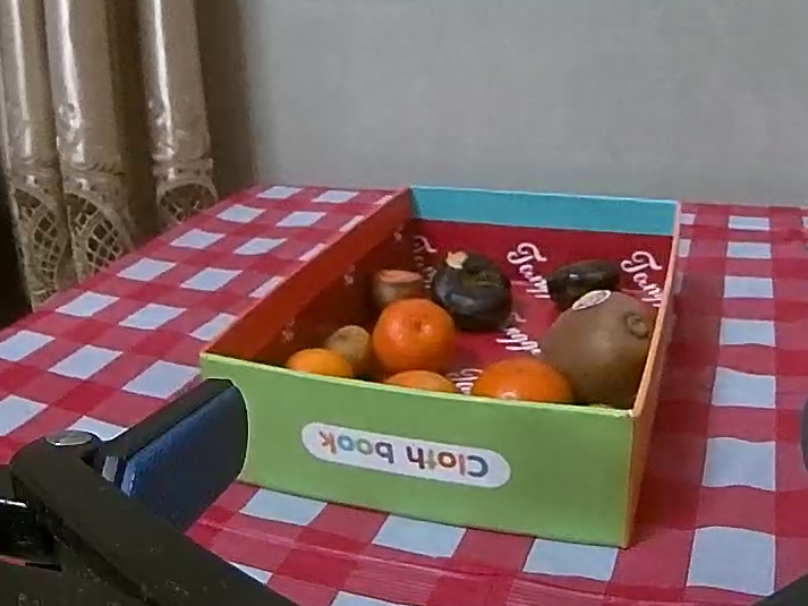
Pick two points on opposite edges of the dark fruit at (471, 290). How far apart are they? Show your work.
Physical size ≈ 4.8 cm
Endpoints: (444, 259), (501, 324)
Size in the image = √((501 - 444)² + (324 - 259)²) = 86 px
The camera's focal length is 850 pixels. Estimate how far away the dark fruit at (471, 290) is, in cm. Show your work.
Distance = focal length × physical size / size in the image = 850 × 4.8 / 86 = 47.4 cm
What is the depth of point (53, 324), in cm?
45.4
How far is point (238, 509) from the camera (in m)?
0.300
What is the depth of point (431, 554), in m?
0.280
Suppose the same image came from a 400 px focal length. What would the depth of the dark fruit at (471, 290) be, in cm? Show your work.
Distance = focal length × physical size / size in the image = 400 × 4.8 / 86 = 22.3 cm
